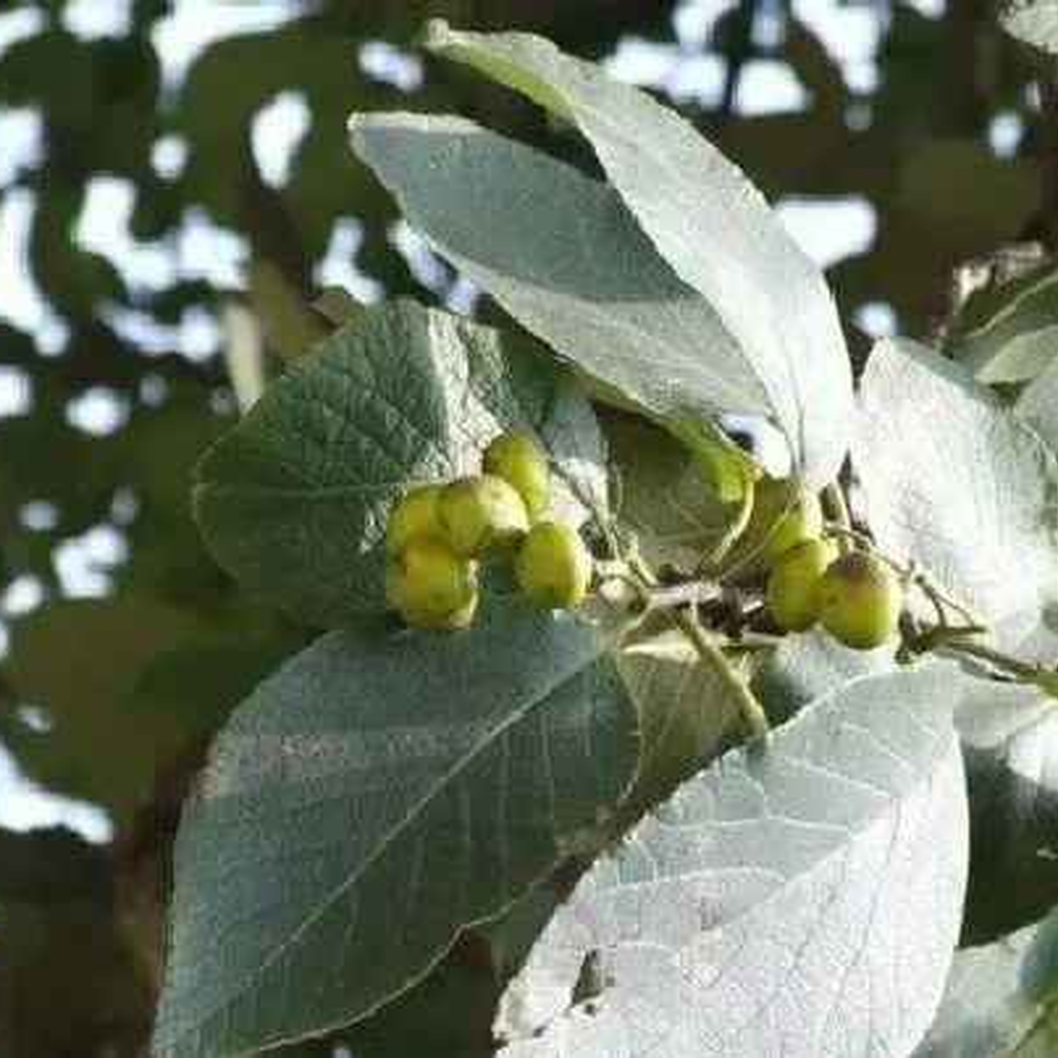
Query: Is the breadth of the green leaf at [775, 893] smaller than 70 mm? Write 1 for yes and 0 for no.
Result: 1
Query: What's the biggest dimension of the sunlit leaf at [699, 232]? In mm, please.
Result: 78 mm
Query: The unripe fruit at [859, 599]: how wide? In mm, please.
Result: 10 mm
